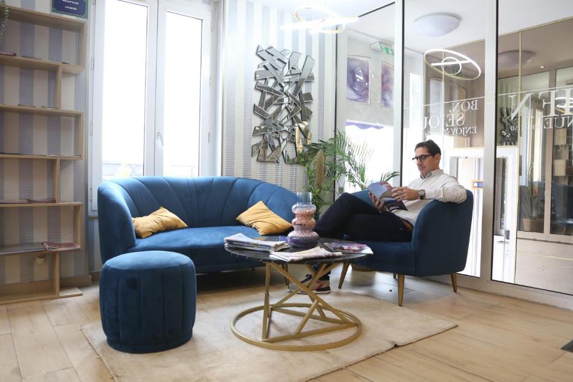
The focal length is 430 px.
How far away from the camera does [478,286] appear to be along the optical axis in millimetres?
3541

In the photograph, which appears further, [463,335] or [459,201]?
[459,201]

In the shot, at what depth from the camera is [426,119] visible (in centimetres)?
405

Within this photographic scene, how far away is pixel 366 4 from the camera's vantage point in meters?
4.60

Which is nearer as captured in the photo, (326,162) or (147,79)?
(147,79)

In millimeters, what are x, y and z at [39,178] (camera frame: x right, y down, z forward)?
(-1976, -96, 3395)

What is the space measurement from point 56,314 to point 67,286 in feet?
2.48

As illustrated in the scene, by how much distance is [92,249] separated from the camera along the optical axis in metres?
3.68

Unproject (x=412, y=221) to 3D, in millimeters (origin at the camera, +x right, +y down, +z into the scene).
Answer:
(998, 241, 3382)

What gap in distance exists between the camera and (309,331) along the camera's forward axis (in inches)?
93.8

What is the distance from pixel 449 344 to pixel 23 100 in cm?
348

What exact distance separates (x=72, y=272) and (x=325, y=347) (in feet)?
7.80

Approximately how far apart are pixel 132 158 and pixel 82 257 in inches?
39.8

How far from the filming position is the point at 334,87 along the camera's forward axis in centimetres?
520

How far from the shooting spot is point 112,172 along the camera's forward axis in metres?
3.93

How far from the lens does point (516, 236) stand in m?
3.36

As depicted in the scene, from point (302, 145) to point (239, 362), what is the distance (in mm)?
3215

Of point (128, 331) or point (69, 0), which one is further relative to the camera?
point (69, 0)

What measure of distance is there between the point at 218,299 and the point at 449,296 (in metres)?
1.80

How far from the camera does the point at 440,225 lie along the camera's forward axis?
3059mm

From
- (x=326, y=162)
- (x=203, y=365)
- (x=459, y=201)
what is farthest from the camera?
(x=326, y=162)

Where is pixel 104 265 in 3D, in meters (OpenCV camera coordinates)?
(-0.95, 0.39, 2.21)

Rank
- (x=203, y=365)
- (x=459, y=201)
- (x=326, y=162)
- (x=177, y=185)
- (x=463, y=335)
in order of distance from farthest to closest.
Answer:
(x=326, y=162) > (x=177, y=185) > (x=459, y=201) > (x=463, y=335) > (x=203, y=365)
